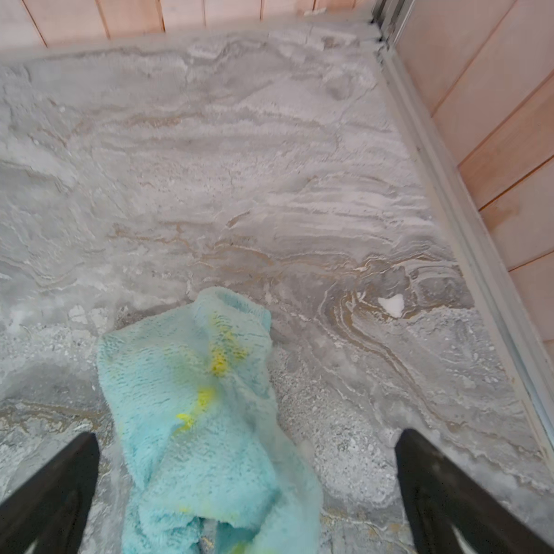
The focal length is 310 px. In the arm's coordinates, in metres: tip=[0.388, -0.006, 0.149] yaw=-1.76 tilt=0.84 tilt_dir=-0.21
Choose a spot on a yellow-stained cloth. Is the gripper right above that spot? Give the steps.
Yellow-stained cloth: pixel (208, 422)
Going straight down, the gripper lands at: (257, 432)
Offset right in the picture ≈ -0.026 m
Offset up in the picture ≈ 0.004 m
Picture right, in the arm's axes = (cos(yaw), sin(yaw)) = (cos(-1.76), sin(-1.76)) = (-0.188, -0.982)
Picture up, in the arm's axes = (-sin(yaw), cos(yaw)) = (0.982, -0.188)
Move = offset right * picture right + offset up * picture up = -0.026 * (-0.188, -0.982) + 0.004 * (0.982, -0.188) = (0.009, 0.025) m
Goal = tip + move = (0.388, -0.006) + (0.009, 0.025) = (0.397, 0.019) m
Distance to move = sqrt(0.009^2 + 0.025^2) = 0.027 m
Lined up (within 0.02 m)? 0.027 >= 0.02, so no
